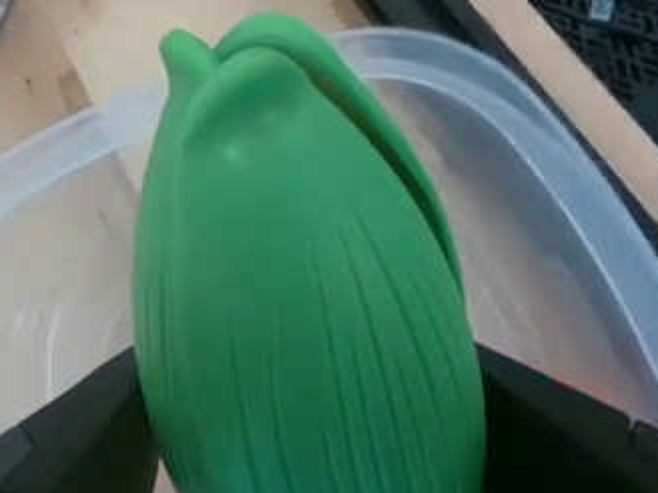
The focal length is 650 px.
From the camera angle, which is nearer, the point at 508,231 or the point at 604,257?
the point at 604,257

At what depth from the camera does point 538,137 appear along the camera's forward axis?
0.158 metres

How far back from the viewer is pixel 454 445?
0.079m

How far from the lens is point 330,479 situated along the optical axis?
0.246 ft

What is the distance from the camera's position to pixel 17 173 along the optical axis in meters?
0.153

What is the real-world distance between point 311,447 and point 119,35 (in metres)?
0.195

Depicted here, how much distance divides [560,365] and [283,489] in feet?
0.392

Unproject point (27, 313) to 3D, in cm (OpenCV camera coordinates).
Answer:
(-9.4, 2.1, 19.2)

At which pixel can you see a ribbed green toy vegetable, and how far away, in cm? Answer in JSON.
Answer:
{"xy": [303, 289], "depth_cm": 7.2}

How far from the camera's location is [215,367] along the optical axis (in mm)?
73

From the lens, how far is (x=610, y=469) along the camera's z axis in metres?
0.068

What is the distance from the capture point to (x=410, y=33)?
6.08 inches

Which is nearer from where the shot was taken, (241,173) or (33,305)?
(241,173)

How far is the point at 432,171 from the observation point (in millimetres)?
197

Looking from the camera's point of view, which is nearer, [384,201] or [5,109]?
[384,201]

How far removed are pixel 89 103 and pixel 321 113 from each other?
0.167 m

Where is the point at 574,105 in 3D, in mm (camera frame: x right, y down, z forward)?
(73, -42, 207)
